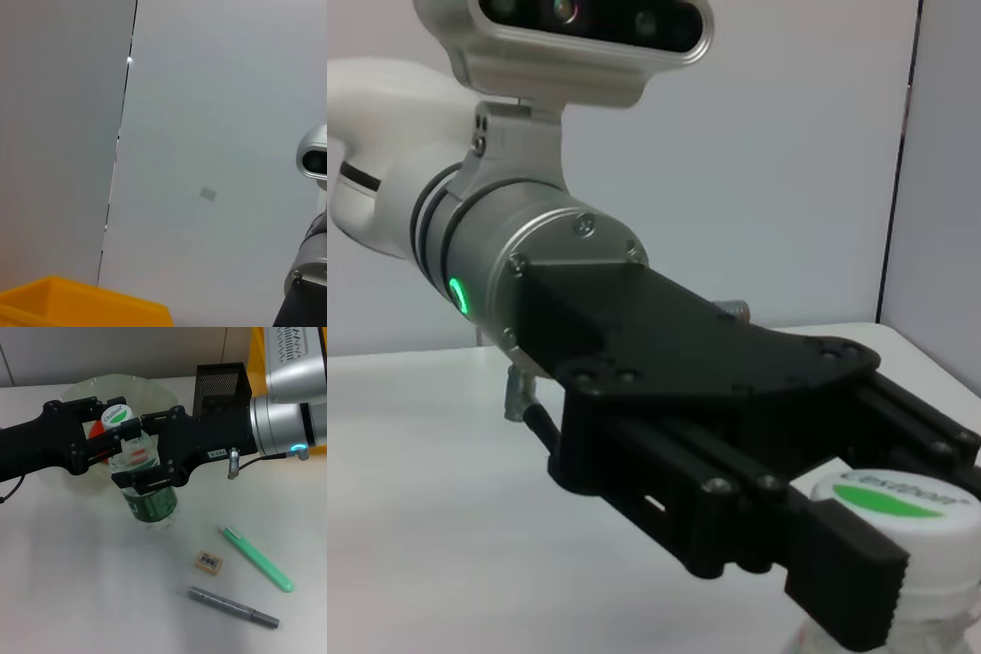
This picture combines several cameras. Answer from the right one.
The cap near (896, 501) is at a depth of 14 cm.
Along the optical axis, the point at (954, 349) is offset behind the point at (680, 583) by 26 cm.
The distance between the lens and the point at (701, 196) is 76 cm.
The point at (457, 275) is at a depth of 27 cm.
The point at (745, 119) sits 73 cm from the camera.
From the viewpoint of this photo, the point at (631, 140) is 72 cm away.
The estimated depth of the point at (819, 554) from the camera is 14 cm.
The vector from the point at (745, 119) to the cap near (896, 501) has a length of 63 cm.
